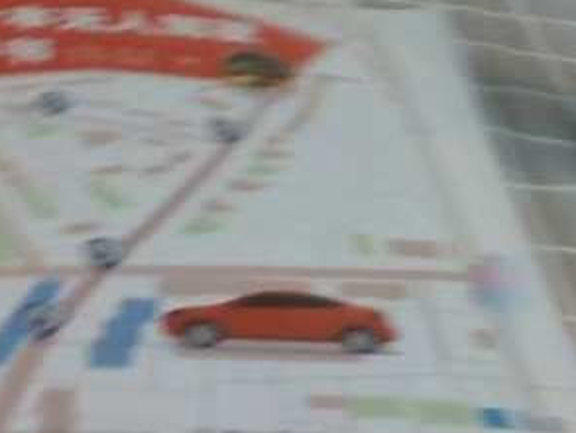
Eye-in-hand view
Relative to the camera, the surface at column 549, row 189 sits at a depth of 18.9 inches.
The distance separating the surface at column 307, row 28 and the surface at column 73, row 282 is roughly 6.3 inches.
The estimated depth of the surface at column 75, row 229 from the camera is 12.4 inches.
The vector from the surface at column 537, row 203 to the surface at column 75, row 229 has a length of 8.7 inches.
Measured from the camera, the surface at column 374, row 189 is 13.8 inches away.
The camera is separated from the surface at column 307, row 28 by 16.6 inches.
